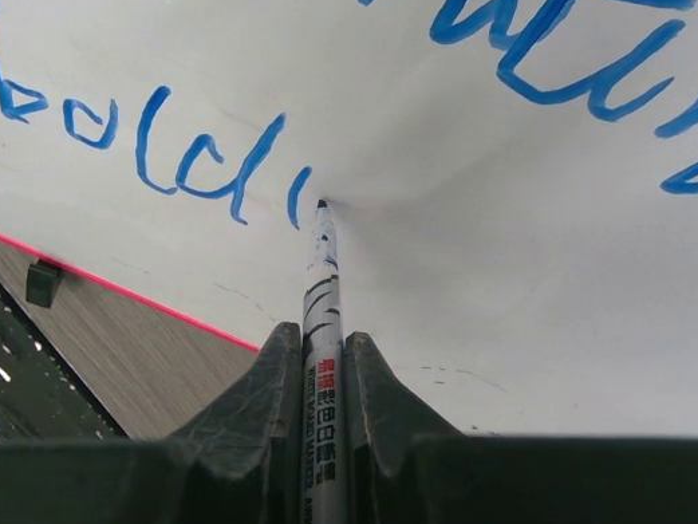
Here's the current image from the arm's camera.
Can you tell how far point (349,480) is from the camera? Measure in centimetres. Approximately 10.2 cm.
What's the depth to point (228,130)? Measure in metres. 0.176 m.
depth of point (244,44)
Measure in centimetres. About 14.9 cm from the camera.
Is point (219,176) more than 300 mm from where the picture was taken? no
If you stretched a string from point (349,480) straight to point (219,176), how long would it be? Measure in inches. Best guess: 4.9 in.
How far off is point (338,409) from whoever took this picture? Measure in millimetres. About 112 mm.
